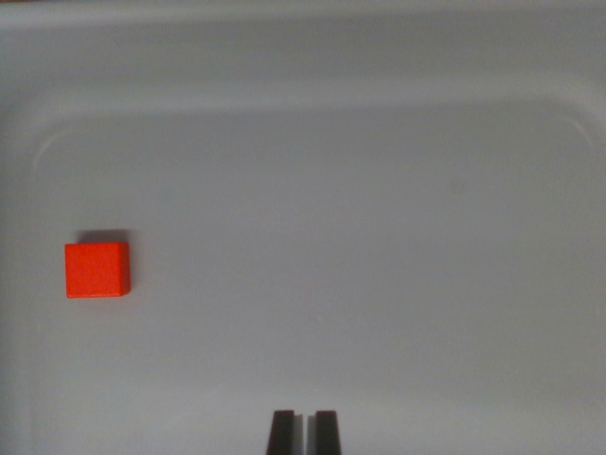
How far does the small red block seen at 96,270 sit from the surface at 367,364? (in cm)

23.4

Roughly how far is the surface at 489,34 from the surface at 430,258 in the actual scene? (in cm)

18.3

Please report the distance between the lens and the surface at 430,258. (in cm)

48.1

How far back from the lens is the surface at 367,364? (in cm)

48.2

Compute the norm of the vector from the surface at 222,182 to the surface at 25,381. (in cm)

23.7

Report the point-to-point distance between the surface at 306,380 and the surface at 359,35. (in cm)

28.3

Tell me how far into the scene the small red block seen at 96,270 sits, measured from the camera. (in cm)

46.8

